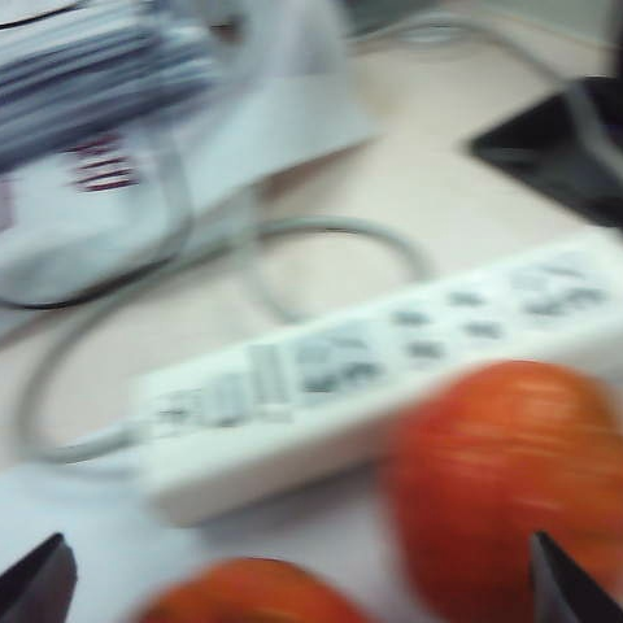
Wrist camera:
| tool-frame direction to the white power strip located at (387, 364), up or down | down |
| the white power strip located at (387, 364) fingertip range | 12 centimeters |
